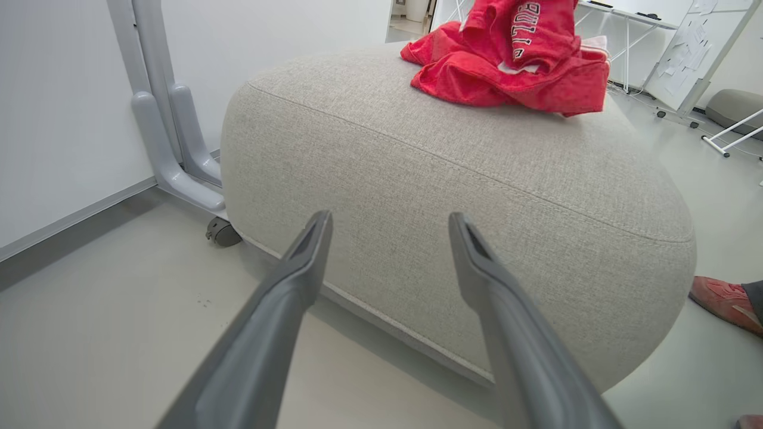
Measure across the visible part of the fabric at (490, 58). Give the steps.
True size ≈ 23.6 cm
Endpoints: (403, 58), (607, 58)
Apparent size = 607 - 403 = 204 px
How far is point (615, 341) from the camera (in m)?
0.25
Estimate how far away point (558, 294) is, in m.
0.24
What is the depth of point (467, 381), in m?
0.43
